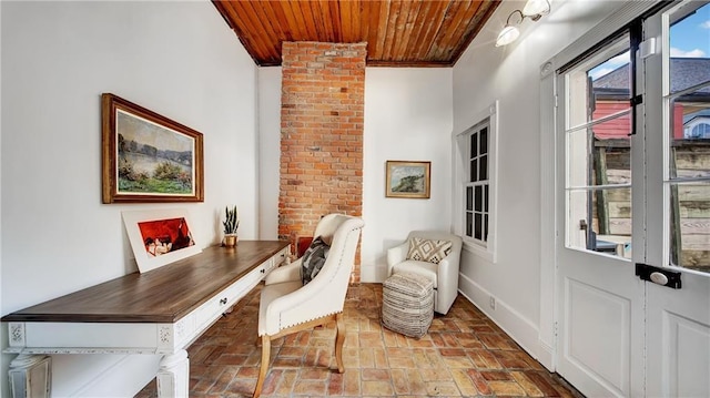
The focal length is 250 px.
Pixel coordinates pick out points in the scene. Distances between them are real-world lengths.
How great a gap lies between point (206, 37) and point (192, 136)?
0.95 meters

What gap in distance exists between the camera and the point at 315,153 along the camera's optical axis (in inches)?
126

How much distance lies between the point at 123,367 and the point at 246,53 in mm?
3229

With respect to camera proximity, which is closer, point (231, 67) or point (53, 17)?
point (53, 17)

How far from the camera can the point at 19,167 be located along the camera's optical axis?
3.24 feet

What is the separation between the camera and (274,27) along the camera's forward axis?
2.74m

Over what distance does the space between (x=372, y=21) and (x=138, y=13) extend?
2.04 meters

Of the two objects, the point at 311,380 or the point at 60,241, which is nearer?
the point at 60,241

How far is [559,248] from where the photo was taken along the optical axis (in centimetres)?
165

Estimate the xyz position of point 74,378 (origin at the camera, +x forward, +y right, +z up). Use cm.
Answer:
(119, -135, -86)

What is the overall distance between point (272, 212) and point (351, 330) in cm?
192

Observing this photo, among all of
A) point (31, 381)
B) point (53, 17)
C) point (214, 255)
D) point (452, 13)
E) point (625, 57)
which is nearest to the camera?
point (31, 381)

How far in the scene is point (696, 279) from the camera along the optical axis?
1.01 metres

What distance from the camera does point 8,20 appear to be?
969 mm

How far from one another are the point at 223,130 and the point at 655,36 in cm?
308

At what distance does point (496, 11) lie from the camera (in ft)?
7.75

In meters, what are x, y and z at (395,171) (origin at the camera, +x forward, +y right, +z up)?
(3.46, 0.57, 0.39)

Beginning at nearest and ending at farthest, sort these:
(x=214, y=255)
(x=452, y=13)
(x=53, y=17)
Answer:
(x=53, y=17), (x=214, y=255), (x=452, y=13)

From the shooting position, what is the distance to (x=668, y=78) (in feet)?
3.66

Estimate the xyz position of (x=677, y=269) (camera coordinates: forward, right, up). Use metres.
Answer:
(1.07, 1.39, -0.31)

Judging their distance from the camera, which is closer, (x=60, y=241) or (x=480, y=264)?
(x=60, y=241)

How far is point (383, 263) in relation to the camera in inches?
136

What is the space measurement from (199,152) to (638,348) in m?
3.05
